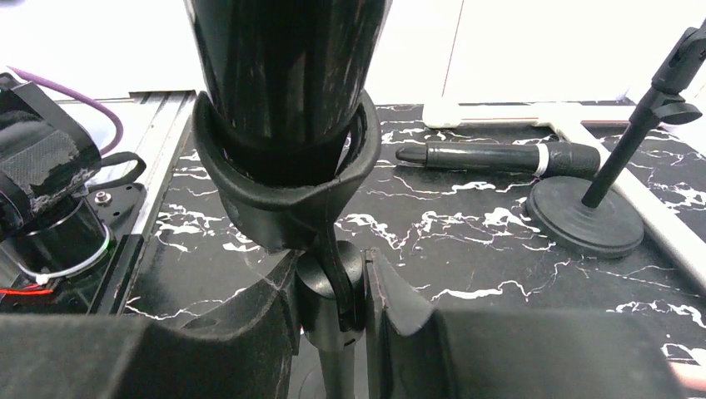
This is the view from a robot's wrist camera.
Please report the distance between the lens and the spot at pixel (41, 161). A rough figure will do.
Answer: It's about 0.23 m away.
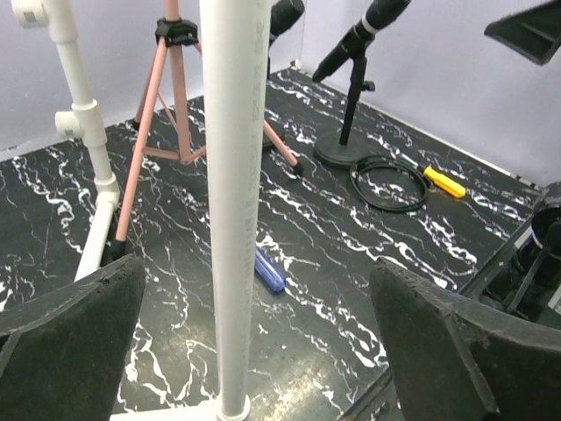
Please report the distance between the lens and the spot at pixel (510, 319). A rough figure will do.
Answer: It's about 0.09 m away.
